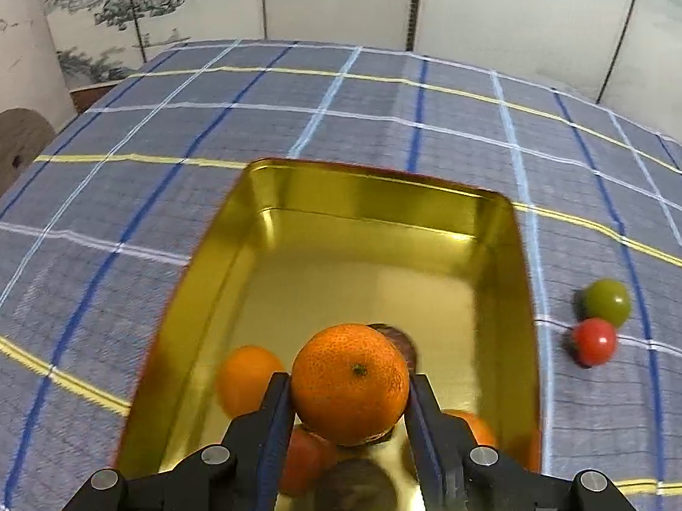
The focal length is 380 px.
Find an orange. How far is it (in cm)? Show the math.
Pixel: (347, 375)
Endpoints: (299, 352), (400, 415)
Size in pixels = √((400 − 299)² + (415 − 352)²) = 119 px
Real size ≈ 3.5 cm
Depth = focal length × real size ÷ size in pixels = 380 × 3.5 ÷ 119 = 11.2 cm
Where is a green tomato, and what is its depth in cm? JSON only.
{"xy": [606, 298], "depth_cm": 20.4}
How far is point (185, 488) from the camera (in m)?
0.064
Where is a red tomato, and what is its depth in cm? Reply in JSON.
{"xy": [592, 339], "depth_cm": 19.2}
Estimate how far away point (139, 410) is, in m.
0.143
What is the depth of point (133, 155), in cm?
32.5
